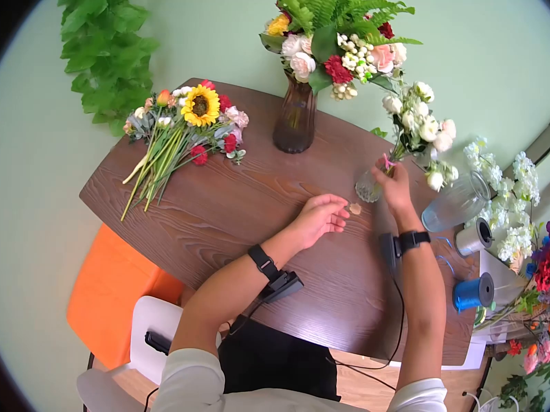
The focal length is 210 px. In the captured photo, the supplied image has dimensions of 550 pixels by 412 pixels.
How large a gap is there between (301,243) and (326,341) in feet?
0.635

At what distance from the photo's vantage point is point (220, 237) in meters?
0.405

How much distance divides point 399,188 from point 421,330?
0.262 metres

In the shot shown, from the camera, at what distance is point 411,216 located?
1.094 ft

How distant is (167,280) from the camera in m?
0.690

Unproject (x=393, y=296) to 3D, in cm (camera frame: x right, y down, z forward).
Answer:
(25.4, 19.7, 37.6)

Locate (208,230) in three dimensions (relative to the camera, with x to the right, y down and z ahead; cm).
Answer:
(-13.5, 4.9, 41.2)

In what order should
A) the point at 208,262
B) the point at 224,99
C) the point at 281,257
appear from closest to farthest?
1. the point at 281,257
2. the point at 208,262
3. the point at 224,99

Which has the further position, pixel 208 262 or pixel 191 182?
pixel 191 182

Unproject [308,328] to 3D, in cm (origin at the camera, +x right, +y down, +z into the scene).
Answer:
(5.6, 21.9, 32.9)

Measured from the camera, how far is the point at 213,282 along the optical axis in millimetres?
305

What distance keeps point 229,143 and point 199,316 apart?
341mm

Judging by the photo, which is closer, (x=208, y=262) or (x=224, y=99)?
(x=208, y=262)

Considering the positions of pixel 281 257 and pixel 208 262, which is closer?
pixel 281 257

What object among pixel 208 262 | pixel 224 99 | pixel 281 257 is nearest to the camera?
pixel 281 257

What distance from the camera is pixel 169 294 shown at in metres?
0.699

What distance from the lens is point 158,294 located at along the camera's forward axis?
0.674 m

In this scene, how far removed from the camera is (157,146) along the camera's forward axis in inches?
17.25

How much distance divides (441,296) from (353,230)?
9.32 inches

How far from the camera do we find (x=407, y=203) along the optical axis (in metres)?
0.342

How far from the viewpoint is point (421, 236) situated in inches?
12.24

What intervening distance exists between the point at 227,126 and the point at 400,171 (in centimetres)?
39.1

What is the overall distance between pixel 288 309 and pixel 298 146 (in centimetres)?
36.0
